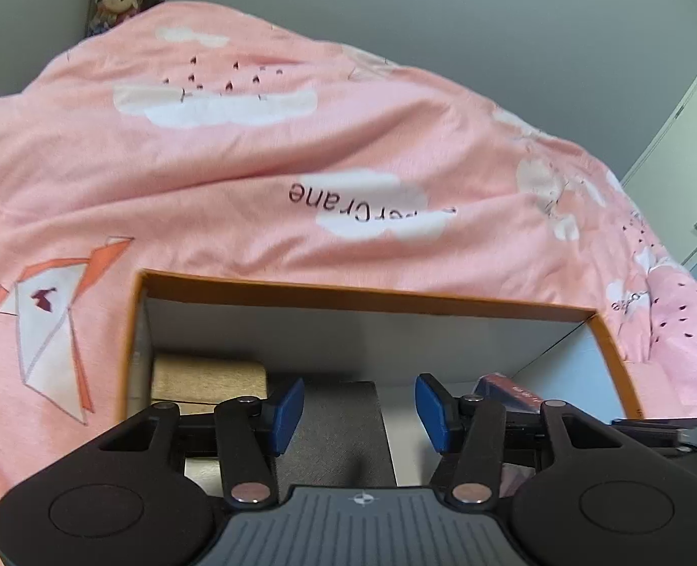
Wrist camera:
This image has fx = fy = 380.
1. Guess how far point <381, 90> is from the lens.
That's 41.9 cm.
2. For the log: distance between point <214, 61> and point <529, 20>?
Close to 176.8 cm.
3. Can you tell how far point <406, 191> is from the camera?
About 37.5 cm from the camera.
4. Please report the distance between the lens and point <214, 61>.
Maybe 49.3 cm.
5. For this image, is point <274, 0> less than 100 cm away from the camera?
No
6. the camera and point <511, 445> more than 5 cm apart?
Yes
